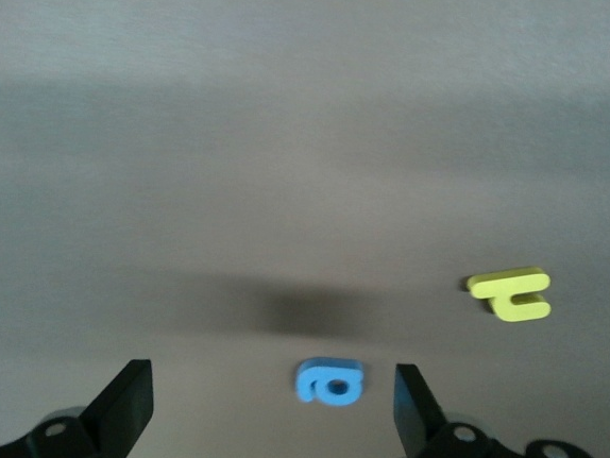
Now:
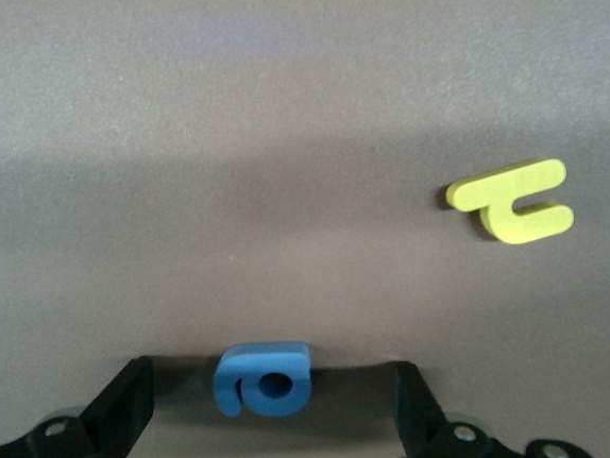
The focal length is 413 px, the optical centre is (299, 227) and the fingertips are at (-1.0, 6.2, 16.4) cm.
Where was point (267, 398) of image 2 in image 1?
[332, 394]
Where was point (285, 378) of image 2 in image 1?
[345, 383]
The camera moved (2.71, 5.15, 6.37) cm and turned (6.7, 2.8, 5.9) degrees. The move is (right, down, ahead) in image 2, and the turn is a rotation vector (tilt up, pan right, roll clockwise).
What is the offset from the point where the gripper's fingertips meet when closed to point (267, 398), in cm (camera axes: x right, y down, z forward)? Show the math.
In image 1: (332, 394)
Lens distortion: small
Without the rotation = (332, 394) rotated by (-6.7, -2.8, -5.9) degrees = (333, 449)
Parallax in x = 333 - 267 = 66 px
Pixels from centre = 333 - 299 = 34 px
Depth = (focal length × move right - pixels from centre × move ahead) / parallax = (413 × 2.71 - 34 × 6.37) / 66 = (1119.23 - 216.58) / 66 = 902.65 / 66 = 13.7 cm
Right of the camera = (x - centre x) × depth / focal length = (267 - 299) × 13.7 / 413 = -1.1 cm
Down from the camera = (y - centre y) × depth / focal length = (398 - 227) × 13.7 / 413 = 5.7 cm
From the fingertips = (right, down, depth) - fingertips = (-1.1, 5.7, 13.7) - (-1.0, 6.2, 16.4) = (-0.1, -0.5, -2.7) cm
Is that point where the fingertips would close? maybe
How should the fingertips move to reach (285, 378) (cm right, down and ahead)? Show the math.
In image 1: (345, 383)
Lens distortion: small
Without the rotation = (345, 383) rotated by (-6.7, -2.8, -5.9) degrees = (346, 435)
Parallax in x = 346 - 285 = 61 px
Pixels from centre = 346 - 299 = 47 px
Depth = (focal length × move right - pixels from centre × move ahead) / parallax = (413 × 2.71 - 47 × 6.37) / 61 = (1119.23 - 299.39) / 61 = 819.84 / 61 = 13.4 cm
Right of the camera = (x - centre x) × depth / focal length = (285 - 299) × 13.4 / 413 = -0.5 cm
Down from the camera = (y - centre y) × depth / focal length = (378 - 227) × 13.4 / 413 = 4.9 cm
From the fingertips = (right, down, depth) - fingertips = (-0.5, 4.9, 13.4) - (-1.0, 6.2, 16.4) = (0.5, -1.3, -3.0) cm
Is that point where the fingertips would close? maybe
